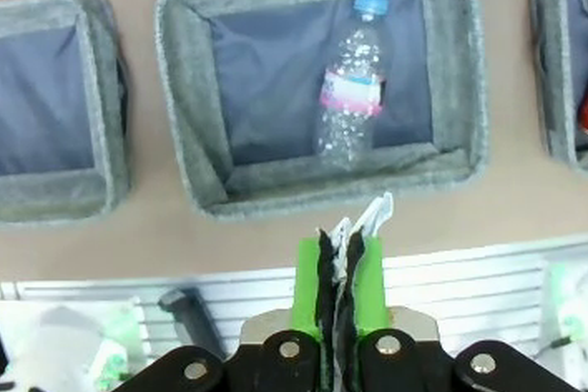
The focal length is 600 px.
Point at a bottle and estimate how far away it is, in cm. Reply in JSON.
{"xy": [352, 90], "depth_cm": 55.6}
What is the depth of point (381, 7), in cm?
55.4
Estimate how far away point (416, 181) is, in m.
0.56
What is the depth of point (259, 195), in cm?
58.7
